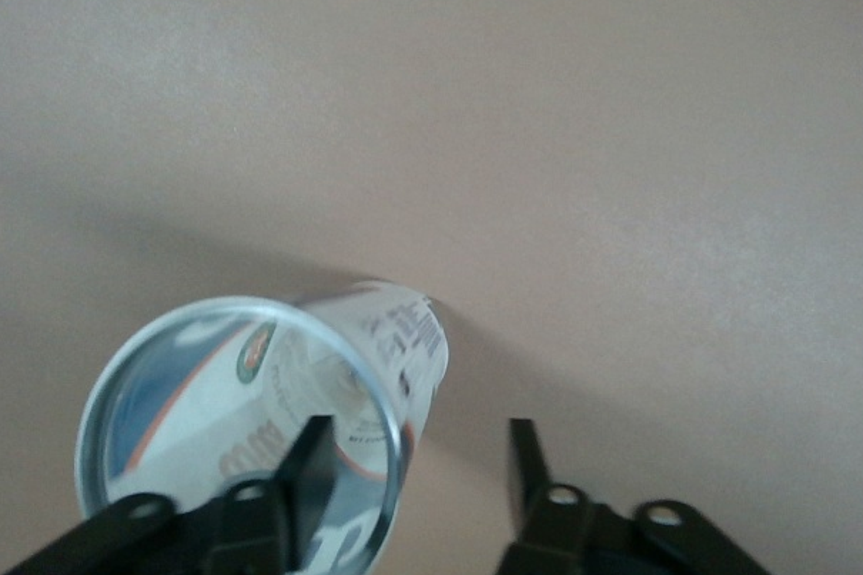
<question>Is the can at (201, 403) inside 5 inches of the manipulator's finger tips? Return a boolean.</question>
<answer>True</answer>
